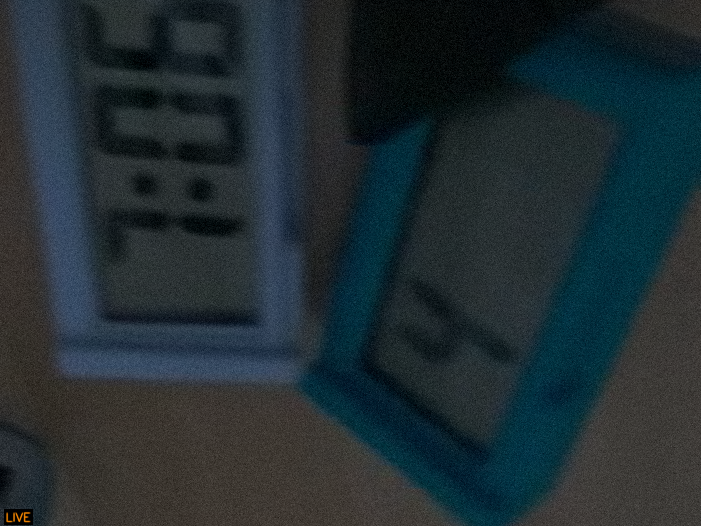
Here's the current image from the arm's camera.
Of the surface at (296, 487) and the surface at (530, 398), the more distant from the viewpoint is the surface at (296, 487).
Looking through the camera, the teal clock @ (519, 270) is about 11 centimetres away.
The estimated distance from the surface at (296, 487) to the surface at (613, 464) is 5 centimetres.
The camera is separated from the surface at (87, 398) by 15 centimetres.
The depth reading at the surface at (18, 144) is 13 centimetres.
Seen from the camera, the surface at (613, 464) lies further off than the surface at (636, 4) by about 4 centimetres.
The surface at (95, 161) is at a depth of 11 centimetres.
